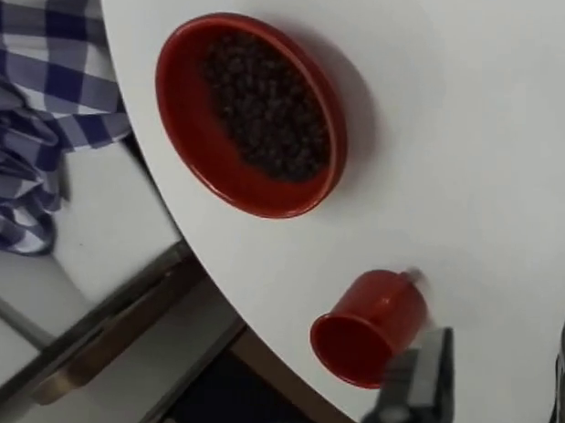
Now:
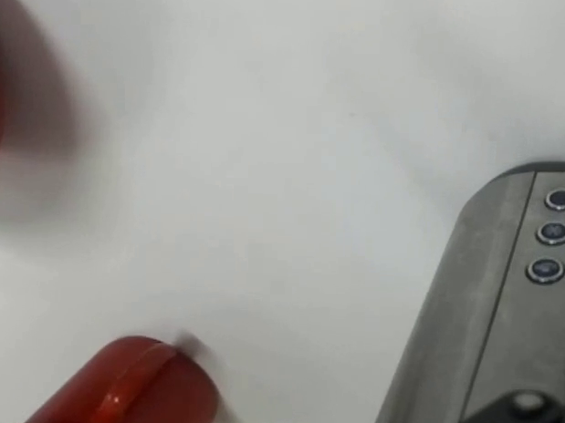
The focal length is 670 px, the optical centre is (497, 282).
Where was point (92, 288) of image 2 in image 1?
[358, 238]
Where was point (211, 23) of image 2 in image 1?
[468, 87]
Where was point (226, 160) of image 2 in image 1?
[461, 160]
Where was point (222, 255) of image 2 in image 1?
[447, 216]
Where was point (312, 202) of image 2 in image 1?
[508, 183]
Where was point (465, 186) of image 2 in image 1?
out of view
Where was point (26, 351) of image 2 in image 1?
[300, 282]
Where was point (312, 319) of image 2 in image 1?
[497, 255]
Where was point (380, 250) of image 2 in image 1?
[545, 211]
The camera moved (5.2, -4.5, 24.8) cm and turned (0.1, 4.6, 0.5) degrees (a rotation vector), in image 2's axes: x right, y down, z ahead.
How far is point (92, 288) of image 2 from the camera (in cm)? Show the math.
Same point in image 1: (358, 238)
Lens distortion: small
Without the rotation = (358, 238) rotated by (-0.1, -4.6, -0.5) degrees = (300, 240)
Disparity in x = 300 - 92 = 208 px
Pixels from centre = 300 - 497 = -197 px
Depth = (focal length * move right - pixels from centre * move ahead) / disparity = (670 * 5.2 - (-197) * 24.8) / 208 = (3484 - (-4885.6)) / 208 = 8369.6 / 208 = 40.2 cm
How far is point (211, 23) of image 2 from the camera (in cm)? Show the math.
Same point in image 1: (468, 87)
Lens distortion: small
Without the rotation = (468, 87) rotated by (-0.1, -4.6, -0.5) degrees = (412, 87)
Disparity in x = 412 - 211 = 201 px
Pixels from centre = 412 - 497 = -85 px
Depth = (focal length * move right - pixels from centre * move ahead) / disparity = (670 * 5.2 - (-85) * 24.8) / 201 = (3484 - (-2108)) / 201 = 5592 / 201 = 27.8 cm
